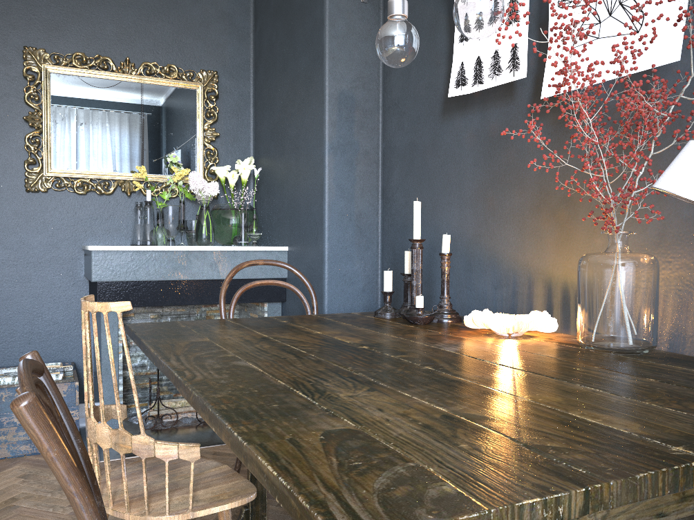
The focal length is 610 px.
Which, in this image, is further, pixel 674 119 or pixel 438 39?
pixel 438 39

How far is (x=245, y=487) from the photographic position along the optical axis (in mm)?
1507

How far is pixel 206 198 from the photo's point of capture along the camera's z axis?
141 inches

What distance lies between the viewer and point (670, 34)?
4.90ft

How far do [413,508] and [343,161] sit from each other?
243cm

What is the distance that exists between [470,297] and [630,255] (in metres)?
1.00

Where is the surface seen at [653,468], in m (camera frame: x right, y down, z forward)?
(0.35, 0.24, 0.69)

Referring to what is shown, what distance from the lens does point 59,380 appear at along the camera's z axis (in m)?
2.91

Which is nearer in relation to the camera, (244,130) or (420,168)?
(420,168)

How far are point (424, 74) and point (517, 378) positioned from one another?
71.3 inches

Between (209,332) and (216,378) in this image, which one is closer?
(216,378)

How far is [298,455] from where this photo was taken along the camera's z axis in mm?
728

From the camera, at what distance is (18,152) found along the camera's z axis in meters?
3.28

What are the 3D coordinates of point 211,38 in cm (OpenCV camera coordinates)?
(-82, -134, 372)

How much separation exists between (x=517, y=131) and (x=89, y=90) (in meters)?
2.44

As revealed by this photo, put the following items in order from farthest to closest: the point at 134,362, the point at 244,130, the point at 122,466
the point at 244,130 → the point at 134,362 → the point at 122,466

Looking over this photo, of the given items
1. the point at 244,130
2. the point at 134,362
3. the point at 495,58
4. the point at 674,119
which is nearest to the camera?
the point at 674,119

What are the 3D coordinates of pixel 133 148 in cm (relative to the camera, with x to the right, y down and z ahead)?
(-122, -64, 351)

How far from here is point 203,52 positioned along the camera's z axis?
370 centimetres

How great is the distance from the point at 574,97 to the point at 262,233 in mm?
2558

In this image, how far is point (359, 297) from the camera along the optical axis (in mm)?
2963

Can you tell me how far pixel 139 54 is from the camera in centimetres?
354

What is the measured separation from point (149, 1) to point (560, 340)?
3089 mm
